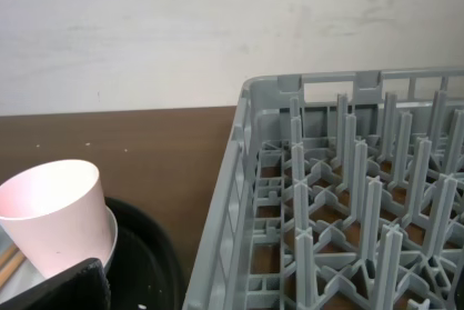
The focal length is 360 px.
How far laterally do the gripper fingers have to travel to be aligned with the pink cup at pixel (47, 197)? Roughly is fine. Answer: Left: 20 centimeters.
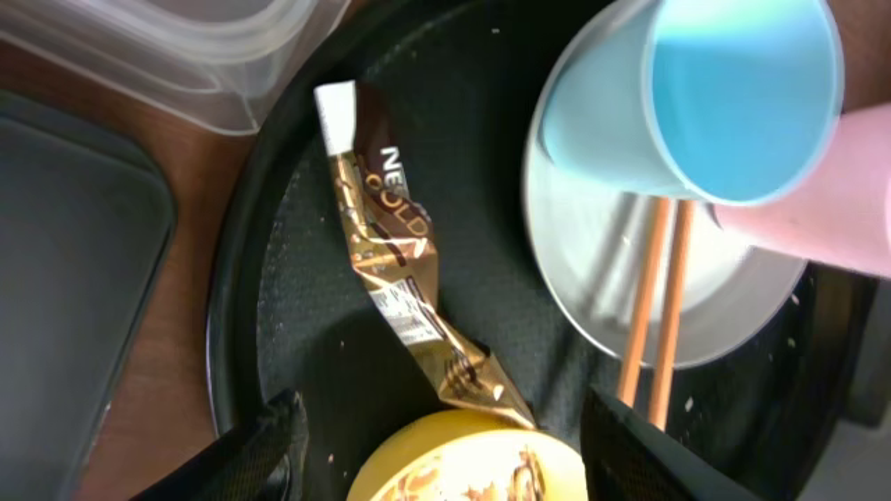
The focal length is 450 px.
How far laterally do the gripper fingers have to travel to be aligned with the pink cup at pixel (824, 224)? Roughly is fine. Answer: Right: 16 centimeters.
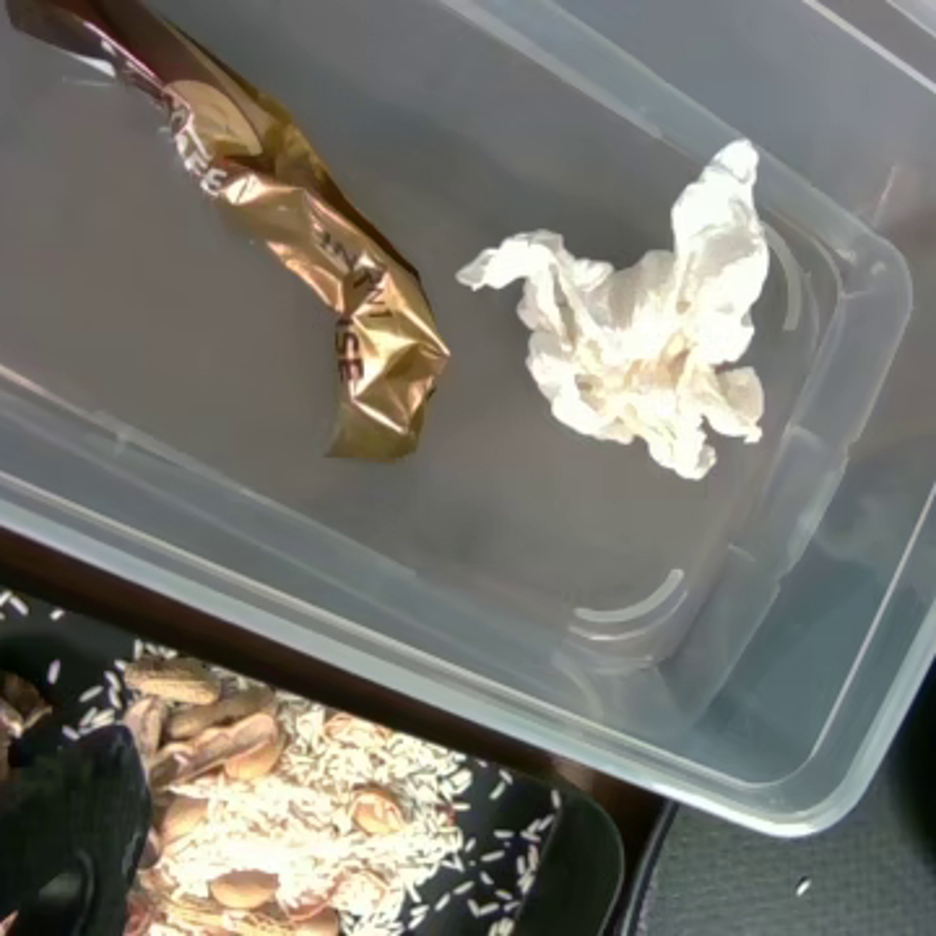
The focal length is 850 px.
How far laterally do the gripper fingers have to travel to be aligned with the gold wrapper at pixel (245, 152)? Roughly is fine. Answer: Left: 9 centimeters.
